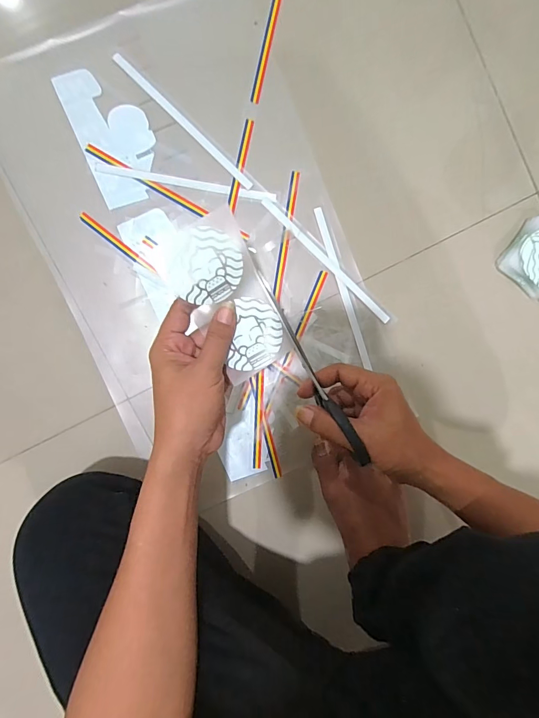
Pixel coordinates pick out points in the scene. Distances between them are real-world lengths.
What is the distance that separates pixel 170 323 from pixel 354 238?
0.910 ft

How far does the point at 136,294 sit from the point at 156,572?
31.8cm

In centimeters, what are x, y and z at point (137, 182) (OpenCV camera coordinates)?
(-16.3, -21.8, 48.1)

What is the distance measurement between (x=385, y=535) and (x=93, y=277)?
0.480 metres

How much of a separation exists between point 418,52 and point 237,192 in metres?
0.275

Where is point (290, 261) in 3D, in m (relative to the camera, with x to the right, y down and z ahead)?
(0.027, -0.125, 0.501)

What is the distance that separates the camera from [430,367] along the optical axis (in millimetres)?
519

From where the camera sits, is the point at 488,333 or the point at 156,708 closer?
the point at 156,708

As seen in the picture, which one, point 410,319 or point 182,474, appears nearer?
point 182,474

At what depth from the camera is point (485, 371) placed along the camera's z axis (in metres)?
0.528

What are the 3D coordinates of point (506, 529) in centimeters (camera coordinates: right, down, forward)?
(21.0, 15.1, 34.5)

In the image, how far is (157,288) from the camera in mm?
490

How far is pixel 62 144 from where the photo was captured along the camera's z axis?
0.472m

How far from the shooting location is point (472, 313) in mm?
519

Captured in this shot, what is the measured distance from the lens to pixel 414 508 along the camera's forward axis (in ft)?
1.726

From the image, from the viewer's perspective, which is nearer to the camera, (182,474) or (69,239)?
(182,474)

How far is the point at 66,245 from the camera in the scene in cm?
47.7

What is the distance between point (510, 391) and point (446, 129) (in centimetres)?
35.2

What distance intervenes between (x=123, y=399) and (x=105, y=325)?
9.6 centimetres

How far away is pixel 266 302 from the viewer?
0.365 metres

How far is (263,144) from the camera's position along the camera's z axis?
486mm
